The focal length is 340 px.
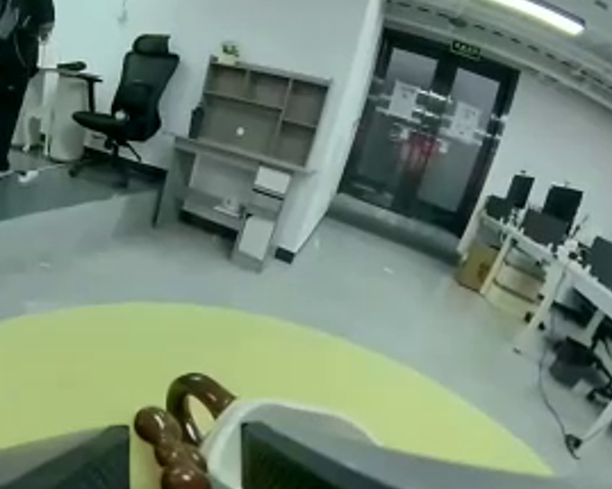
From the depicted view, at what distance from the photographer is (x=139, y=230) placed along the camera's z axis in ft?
7.102

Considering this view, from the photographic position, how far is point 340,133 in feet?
8.924

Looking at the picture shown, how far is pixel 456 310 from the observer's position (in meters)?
2.978

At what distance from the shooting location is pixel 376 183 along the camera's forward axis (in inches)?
179.61

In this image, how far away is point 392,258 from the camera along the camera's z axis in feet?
11.981

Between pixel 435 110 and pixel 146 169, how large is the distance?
3520 mm

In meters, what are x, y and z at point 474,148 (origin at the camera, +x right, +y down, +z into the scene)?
(2.111, -1.140, 4.327)

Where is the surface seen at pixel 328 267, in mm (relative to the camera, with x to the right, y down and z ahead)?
(180, 176, 2788)

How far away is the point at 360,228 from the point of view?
4306 mm

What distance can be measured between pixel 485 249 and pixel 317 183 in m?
2.147

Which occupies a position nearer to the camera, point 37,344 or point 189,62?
point 37,344

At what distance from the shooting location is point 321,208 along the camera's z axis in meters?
3.550

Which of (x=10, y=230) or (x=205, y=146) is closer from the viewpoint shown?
(x=10, y=230)

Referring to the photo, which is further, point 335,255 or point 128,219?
point 335,255

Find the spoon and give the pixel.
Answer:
[169,449]

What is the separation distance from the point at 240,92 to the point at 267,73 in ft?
0.745

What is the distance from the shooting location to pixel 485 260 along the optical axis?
3.640 meters

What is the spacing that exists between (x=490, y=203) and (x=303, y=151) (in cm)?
290.6
